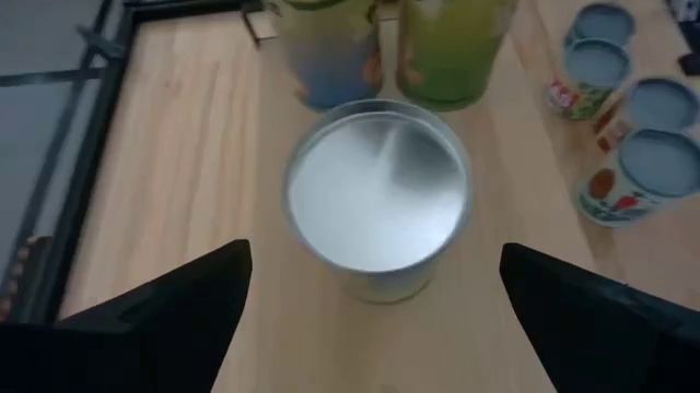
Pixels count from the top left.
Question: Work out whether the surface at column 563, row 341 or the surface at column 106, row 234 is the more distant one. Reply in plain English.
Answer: The surface at column 106, row 234 lies farther out.

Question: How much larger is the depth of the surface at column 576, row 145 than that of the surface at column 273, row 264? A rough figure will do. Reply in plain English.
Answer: The surface at column 576, row 145 is 0.17 m farther back.

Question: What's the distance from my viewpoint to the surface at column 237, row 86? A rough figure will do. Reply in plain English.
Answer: It's 0.47 m away.

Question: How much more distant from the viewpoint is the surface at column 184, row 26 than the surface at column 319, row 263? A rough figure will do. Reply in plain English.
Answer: Something like 0.31 m.

